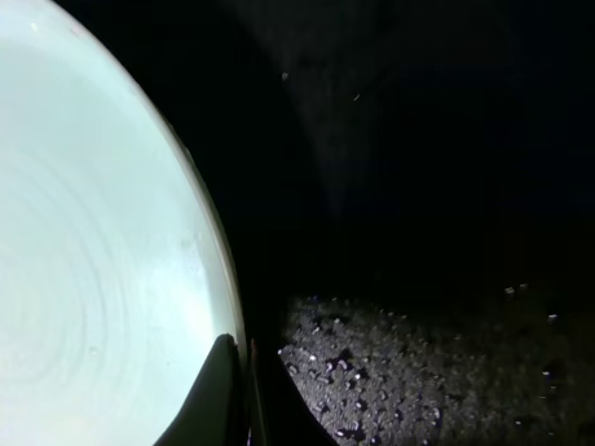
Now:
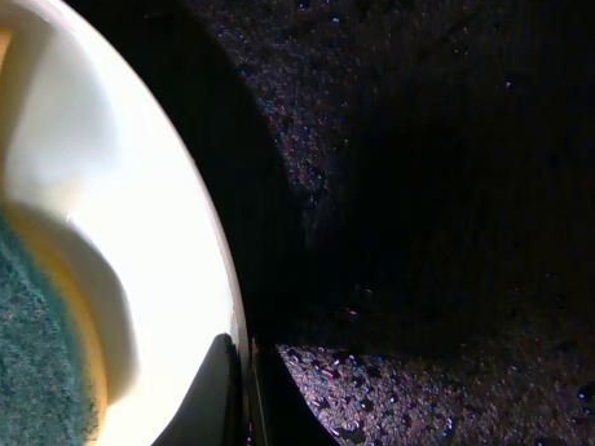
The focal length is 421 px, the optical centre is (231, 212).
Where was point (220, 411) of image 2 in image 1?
on the gripper
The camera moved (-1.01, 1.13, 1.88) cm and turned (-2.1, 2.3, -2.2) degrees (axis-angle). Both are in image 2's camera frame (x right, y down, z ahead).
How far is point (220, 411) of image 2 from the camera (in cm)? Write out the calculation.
In image 1: it moves with the camera, so can't triangulate
Depth ~ 6.2 cm
